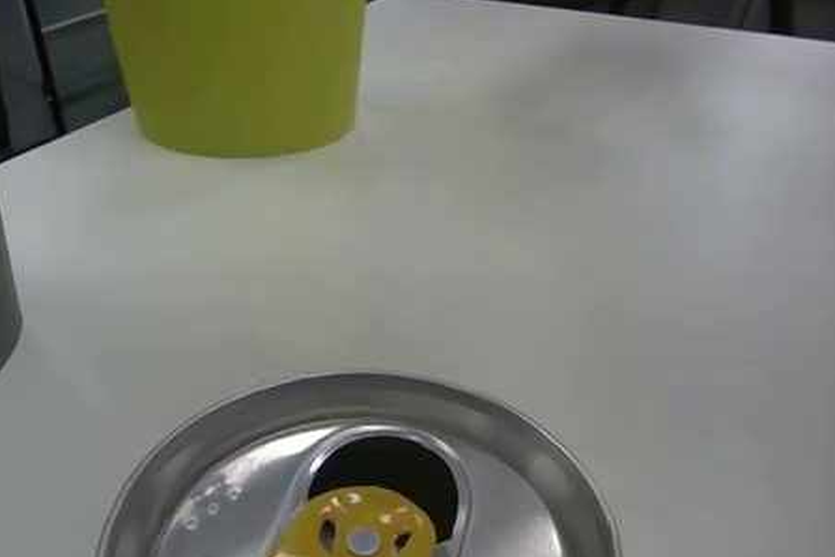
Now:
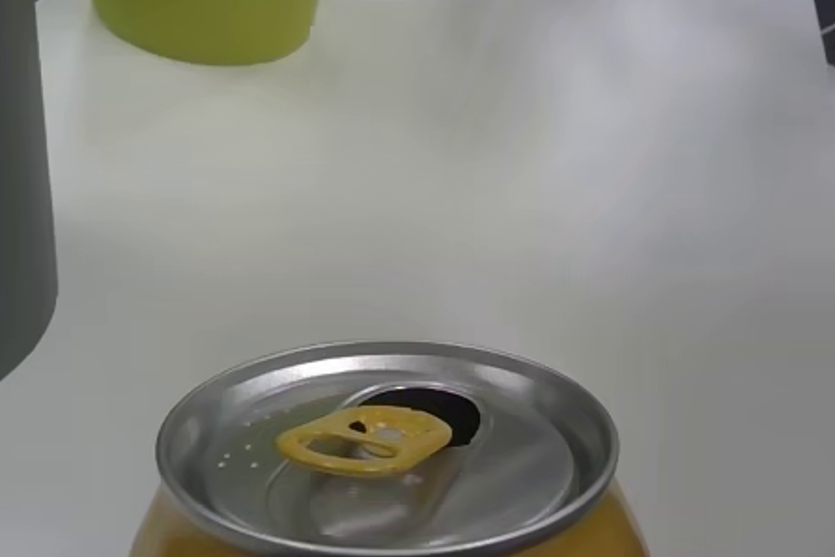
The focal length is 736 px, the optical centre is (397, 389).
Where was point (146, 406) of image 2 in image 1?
[77, 462]
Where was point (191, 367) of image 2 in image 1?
[144, 421]
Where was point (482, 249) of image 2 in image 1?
[526, 298]
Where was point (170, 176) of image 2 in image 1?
[174, 247]
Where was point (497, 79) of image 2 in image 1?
[552, 153]
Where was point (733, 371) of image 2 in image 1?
out of view
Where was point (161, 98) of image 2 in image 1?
[183, 186]
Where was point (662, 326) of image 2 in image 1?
[767, 369]
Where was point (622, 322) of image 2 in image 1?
[712, 366]
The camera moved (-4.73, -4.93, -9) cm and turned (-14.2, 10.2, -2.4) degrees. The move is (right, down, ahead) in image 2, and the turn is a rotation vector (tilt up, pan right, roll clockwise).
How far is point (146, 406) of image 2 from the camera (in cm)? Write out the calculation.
Same point in image 1: (77, 462)
Lens distortion: small
Corrected for the turn = (77, 462) rotated by (14.2, -10.2, 2.4) degrees = (-97, 258)
Disparity in x = -97 - 146 = -243 px
Pixels from centre = -97 - 397 = -494 px
Depth = (focal length · move right - pixels from centre · move ahead) / disparity = (736 · (-4.73) - (-494) · (-9)) / (-243) = (-3481.28 - 4446) / (-243) = -7927.28 / (-243) = 32.6 cm
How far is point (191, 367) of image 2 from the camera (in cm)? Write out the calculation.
Same point in image 1: (144, 421)
Lens distortion: small
Corrected for the turn = (144, 421) rotated by (14.2, -10.2, 2.4) degrees = (-20, 216)
Disparity in x = -20 - 191 = -211 px
Pixels from centre = -20 - 397 = -417 px
Depth = (focal length · move right - pixels from centre · move ahead) / disparity = (736 · (-4.73) - (-417) · (-9)) / (-211) = (-3481.28 - 3753) / (-211) = -7234.28 / (-211) = 34.3 cm
